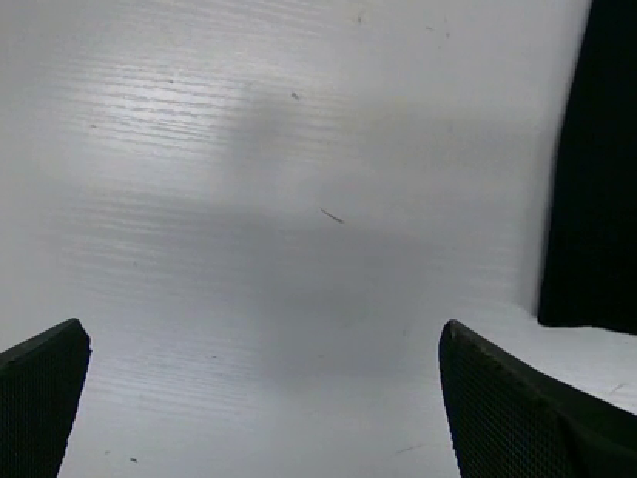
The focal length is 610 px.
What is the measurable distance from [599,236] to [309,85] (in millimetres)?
157

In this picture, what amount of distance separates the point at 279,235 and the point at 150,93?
0.087 metres

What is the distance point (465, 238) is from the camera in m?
0.295

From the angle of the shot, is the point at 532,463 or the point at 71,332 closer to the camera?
the point at 532,463

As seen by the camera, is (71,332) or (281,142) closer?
(71,332)

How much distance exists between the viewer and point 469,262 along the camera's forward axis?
0.974 ft

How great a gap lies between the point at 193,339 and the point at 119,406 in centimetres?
5.1

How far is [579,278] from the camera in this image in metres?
0.303

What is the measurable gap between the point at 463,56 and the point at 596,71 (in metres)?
0.063

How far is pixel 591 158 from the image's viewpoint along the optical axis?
0.963ft

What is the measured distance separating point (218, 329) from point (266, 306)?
0.026 m

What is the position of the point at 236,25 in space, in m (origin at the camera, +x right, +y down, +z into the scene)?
(-0.036, -0.094, 0.267)

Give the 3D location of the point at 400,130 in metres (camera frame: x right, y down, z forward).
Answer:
(0.037, -0.050, 0.283)

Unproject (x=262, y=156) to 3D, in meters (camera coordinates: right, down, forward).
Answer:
(-0.026, -0.038, 0.278)

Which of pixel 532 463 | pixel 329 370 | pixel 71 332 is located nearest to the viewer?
pixel 532 463

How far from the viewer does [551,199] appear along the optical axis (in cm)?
29.6

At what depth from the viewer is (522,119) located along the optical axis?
288mm

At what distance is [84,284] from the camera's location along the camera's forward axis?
0.279 m

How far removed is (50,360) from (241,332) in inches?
6.73

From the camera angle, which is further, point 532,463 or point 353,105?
point 353,105

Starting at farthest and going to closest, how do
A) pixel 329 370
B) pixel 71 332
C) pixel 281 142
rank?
pixel 329 370 > pixel 281 142 > pixel 71 332

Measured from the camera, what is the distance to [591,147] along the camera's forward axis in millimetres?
293

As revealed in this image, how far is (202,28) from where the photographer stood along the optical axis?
266 millimetres
